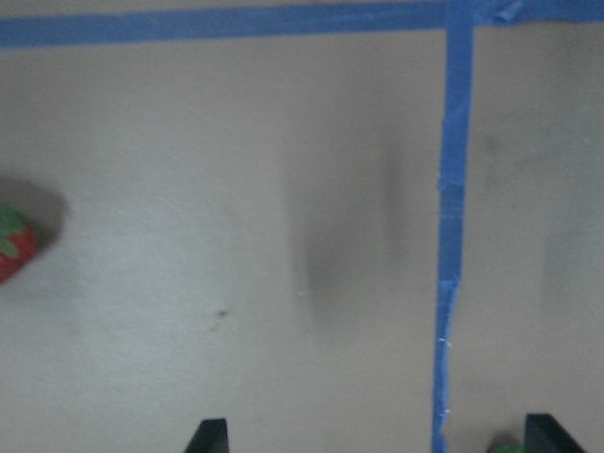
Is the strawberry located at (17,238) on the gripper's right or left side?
left

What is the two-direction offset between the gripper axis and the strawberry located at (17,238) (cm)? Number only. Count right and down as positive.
(-12.1, -6.2)

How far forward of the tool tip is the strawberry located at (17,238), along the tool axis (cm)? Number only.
0.9

